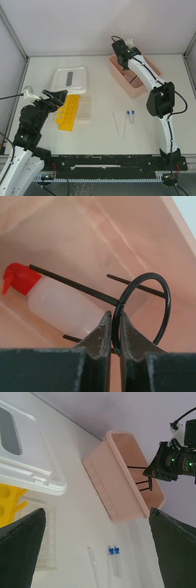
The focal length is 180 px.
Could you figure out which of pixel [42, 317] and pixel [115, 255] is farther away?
pixel [115, 255]

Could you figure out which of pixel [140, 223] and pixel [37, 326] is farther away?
pixel [37, 326]

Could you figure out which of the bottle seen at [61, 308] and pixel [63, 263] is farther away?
pixel [63, 263]

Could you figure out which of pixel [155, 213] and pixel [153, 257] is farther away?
pixel [153, 257]

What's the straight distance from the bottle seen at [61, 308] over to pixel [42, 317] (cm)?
around 2.9cm

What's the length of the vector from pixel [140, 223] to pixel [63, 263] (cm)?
around 13.0cm

